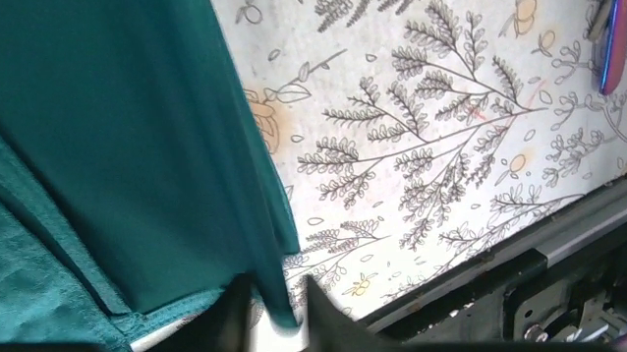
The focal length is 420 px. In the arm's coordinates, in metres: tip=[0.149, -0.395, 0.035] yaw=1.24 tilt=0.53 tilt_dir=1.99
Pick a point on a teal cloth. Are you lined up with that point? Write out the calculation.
Teal cloth: at (76, 201)
Where the gripper would land: (275, 277)
Offset right in the image ≈ -0.058 m
Offset up in the image ≈ 0.033 m
Image right, in the arm's axes = (cos(yaw), sin(yaw)) = (cos(1.24), sin(1.24)) = (0.325, 0.946)
Image up, in the arm's axes = (-sin(yaw), cos(yaw)) = (-0.946, 0.325)
Move = offset right * image right + offset up * image up = -0.058 * (0.325, 0.946) + 0.033 * (-0.946, 0.325) = (-0.050, -0.044) m
Goal = tip + move = (0.149, -0.395) + (-0.050, -0.044) = (0.099, -0.439) m
Length of the move = sqrt((-0.050)^2 + (-0.044)^2) = 0.067 m
Lined up (within 0.02 m)? 0.067 >= 0.02, so no
